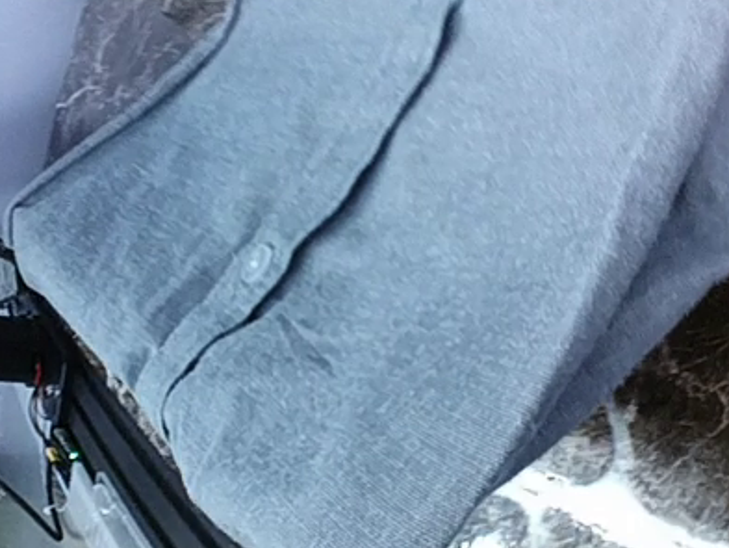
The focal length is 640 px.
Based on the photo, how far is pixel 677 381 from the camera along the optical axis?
0.14 meters

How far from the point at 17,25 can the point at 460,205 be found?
2.231 ft

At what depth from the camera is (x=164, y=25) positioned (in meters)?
0.42

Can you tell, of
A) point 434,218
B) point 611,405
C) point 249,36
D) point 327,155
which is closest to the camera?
point 611,405

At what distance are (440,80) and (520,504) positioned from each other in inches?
5.12

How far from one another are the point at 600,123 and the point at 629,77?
0.048 ft

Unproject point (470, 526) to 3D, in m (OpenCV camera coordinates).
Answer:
(0.033, 0.077, 0.183)

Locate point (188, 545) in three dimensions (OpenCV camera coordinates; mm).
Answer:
(-91, 144, 306)

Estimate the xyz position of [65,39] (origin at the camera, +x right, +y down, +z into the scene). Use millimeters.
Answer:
(-355, -283, 670)

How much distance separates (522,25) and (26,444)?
24.07 inches

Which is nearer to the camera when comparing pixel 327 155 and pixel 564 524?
pixel 564 524

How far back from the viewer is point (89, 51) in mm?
574

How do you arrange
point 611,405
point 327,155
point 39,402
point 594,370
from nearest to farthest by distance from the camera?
1. point 594,370
2. point 611,405
3. point 327,155
4. point 39,402

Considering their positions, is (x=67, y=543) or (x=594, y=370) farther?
(x=67, y=543)

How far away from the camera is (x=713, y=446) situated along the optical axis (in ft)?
0.44

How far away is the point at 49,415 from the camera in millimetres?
493

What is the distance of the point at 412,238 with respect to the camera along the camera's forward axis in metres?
0.18

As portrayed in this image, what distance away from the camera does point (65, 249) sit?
22.3 cm

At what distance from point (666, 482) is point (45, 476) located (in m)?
0.53

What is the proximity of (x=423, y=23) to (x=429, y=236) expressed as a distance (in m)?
0.08

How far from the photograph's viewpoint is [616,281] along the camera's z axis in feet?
0.39

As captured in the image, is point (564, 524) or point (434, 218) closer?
point (564, 524)

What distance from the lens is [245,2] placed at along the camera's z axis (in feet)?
0.93
